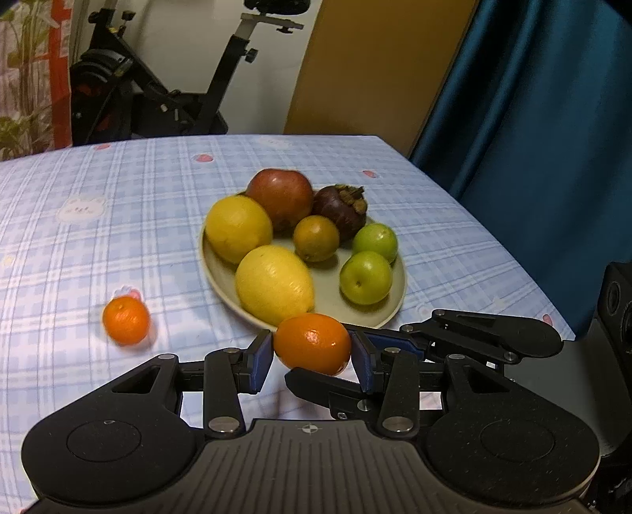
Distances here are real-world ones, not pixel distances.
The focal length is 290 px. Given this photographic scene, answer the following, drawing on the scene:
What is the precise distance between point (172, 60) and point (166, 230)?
1190mm

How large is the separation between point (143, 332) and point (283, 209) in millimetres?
160

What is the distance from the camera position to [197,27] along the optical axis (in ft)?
2.811

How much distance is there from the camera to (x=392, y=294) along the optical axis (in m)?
0.268

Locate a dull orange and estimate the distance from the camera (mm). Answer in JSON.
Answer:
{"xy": [316, 238], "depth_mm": 258}

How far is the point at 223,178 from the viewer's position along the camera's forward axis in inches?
13.95

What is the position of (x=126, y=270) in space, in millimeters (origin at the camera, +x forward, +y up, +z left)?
(224, -4, 162)

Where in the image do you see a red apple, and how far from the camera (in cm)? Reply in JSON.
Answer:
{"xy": [281, 198], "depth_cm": 26.3}

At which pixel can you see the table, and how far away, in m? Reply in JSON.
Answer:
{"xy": [119, 222], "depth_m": 0.258}

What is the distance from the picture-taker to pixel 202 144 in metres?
0.407

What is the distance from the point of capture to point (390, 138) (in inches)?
25.57

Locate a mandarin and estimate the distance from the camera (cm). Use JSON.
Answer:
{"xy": [313, 349], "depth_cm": 13.2}

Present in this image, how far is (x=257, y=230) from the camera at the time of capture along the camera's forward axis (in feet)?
0.757

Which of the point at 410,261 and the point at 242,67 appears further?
the point at 242,67

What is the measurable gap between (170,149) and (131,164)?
0.226 ft

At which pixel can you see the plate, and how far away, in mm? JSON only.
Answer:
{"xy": [389, 312], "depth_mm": 241}

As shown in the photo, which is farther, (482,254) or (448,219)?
(448,219)

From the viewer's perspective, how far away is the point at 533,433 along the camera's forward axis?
0.045 metres

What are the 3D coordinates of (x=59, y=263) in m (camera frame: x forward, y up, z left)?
(0.202, 0.002, 0.236)

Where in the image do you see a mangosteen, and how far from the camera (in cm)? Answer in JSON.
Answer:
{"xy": [342, 210], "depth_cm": 28.3}

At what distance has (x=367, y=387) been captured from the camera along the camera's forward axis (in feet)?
0.339

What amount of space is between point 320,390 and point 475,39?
2.377 ft
